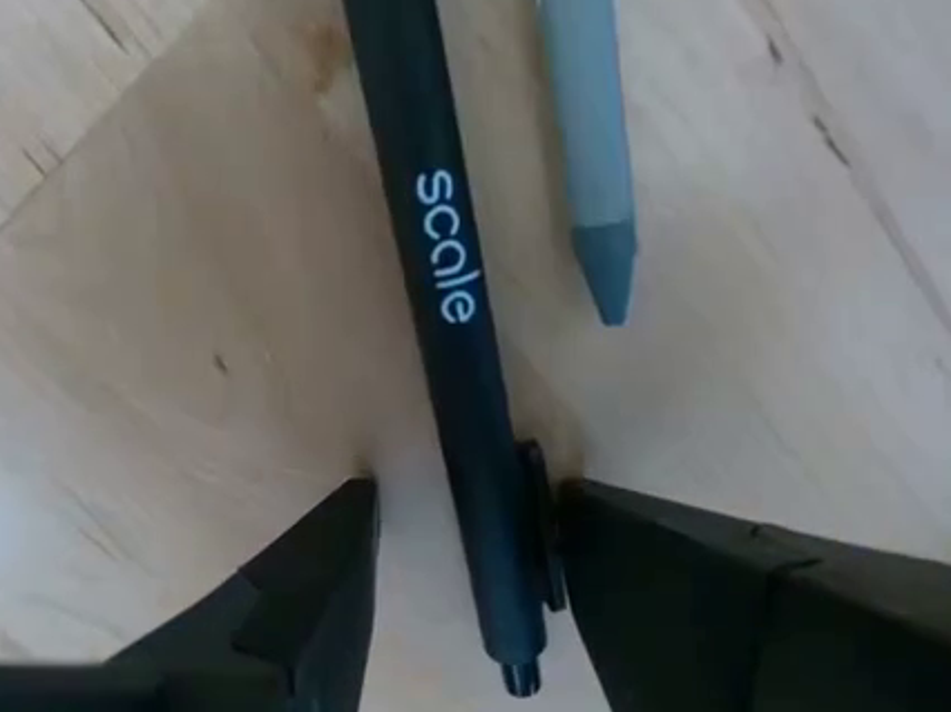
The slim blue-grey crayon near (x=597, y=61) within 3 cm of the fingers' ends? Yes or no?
No.
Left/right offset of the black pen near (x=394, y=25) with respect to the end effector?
Approximately 1.2 cm left.
